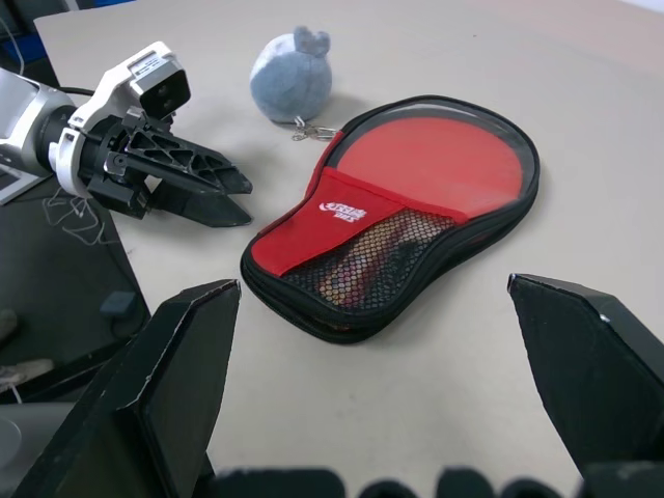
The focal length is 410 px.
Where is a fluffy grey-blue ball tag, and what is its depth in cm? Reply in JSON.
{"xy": [292, 73], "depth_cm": 36.9}
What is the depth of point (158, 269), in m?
0.296
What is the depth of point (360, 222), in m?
0.297
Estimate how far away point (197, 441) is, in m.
0.073
